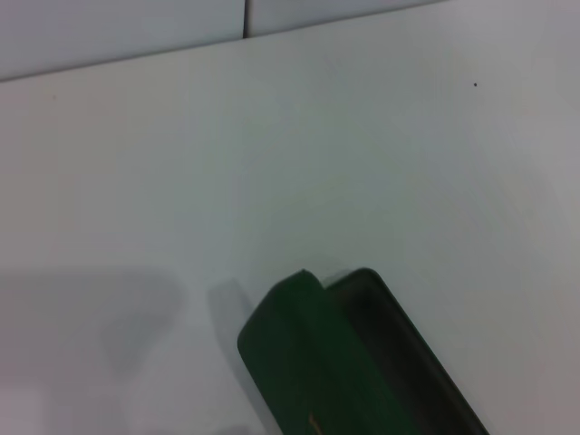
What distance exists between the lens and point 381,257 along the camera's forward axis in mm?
287

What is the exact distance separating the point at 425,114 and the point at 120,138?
17.8 cm

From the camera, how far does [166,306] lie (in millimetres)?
264

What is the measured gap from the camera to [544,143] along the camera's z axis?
0.334 metres

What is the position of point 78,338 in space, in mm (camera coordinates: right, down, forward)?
(-93, 54, 253)

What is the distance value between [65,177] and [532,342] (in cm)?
25.0

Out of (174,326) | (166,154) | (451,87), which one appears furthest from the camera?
(451,87)

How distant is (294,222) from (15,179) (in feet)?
0.470

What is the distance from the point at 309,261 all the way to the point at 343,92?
113 mm

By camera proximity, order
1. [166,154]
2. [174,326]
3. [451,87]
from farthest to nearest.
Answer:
[451,87], [166,154], [174,326]

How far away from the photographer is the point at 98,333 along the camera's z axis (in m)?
0.255

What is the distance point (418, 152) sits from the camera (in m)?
0.321

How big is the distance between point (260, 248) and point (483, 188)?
13.4 cm

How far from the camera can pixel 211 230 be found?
0.929 feet

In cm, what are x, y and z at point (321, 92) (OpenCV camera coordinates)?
(2.2, -7.6, 33.0)

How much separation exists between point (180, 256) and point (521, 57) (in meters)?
0.254

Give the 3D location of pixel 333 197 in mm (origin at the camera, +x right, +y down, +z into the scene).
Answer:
(27, -13, 300)

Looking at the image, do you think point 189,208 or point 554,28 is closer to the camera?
point 189,208

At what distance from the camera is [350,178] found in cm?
30.6

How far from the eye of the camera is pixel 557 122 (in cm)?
34.2

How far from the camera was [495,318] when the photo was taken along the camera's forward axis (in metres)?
0.280
